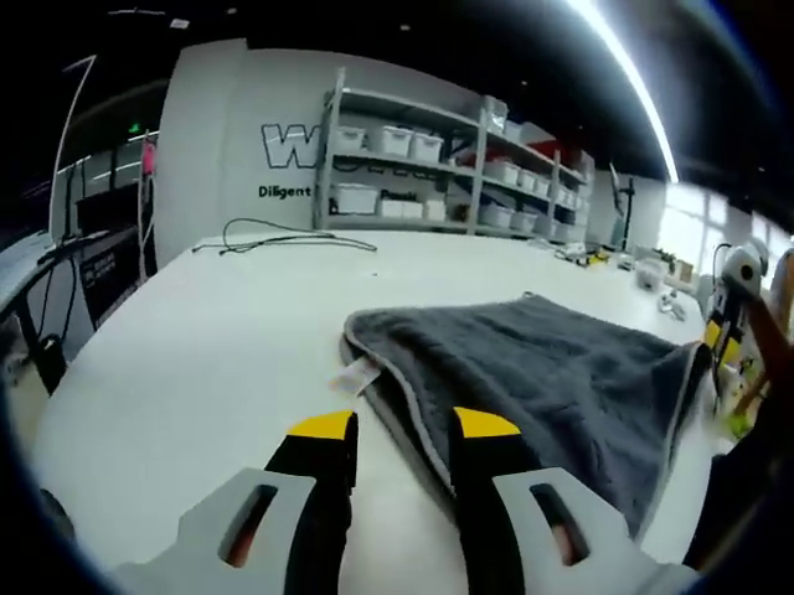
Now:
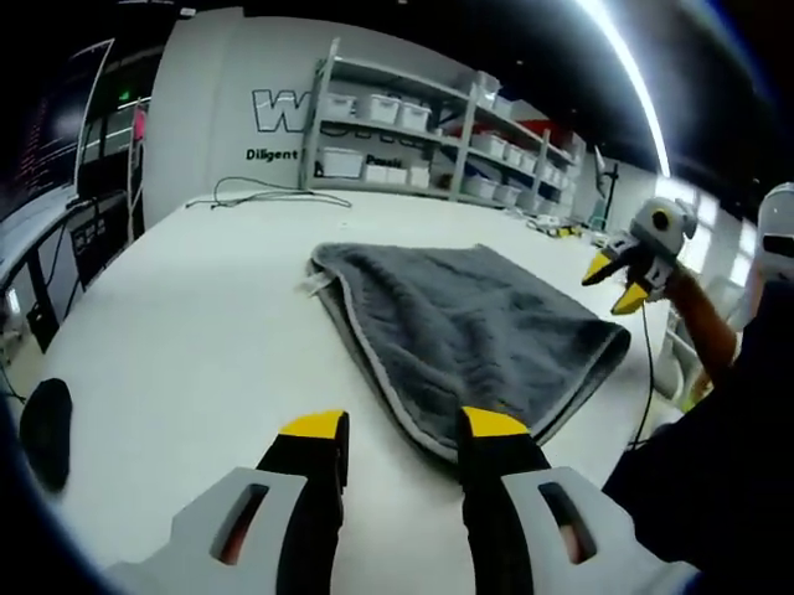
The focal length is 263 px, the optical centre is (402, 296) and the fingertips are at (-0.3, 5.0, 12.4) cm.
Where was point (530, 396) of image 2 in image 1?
[633, 496]
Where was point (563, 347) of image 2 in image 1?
[648, 418]
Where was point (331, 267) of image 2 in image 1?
[377, 352]
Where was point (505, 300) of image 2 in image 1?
[586, 374]
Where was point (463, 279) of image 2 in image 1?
[532, 349]
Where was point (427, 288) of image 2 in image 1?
[499, 371]
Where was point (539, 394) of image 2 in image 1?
[640, 493]
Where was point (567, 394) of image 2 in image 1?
[661, 477]
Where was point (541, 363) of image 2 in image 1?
[635, 451]
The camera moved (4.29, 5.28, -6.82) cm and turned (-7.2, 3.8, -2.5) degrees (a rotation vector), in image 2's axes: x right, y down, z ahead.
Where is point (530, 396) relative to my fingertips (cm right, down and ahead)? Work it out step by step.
Same point in image 1: (633, 496)
Lens distortion: too large to triangulate
Depth ≈ 16.7 cm
Right of the camera ≈ 9.4 cm
Down from the camera ≈ 7.3 cm
Offset = (right, down, depth) - fingertips = (9.4, 7.3, 16.7) - (-0.3, 5.0, 12.4) = (9.7, 2.3, 4.3) cm
Is that point where the fingertips would close? no
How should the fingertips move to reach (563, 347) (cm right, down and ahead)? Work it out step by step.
Same point in image 1: (648, 418)
Lens distortion: too large to triangulate
Depth ≈ 24.0 cm
Right of the camera ≈ 17.3 cm
Down from the camera ≈ 5.4 cm
Offset = (right, down, depth) - fingertips = (17.3, 5.4, 24.0) - (-0.3, 5.0, 12.4) = (17.6, 0.4, 11.6) cm
Is that point where the fingertips would close? no
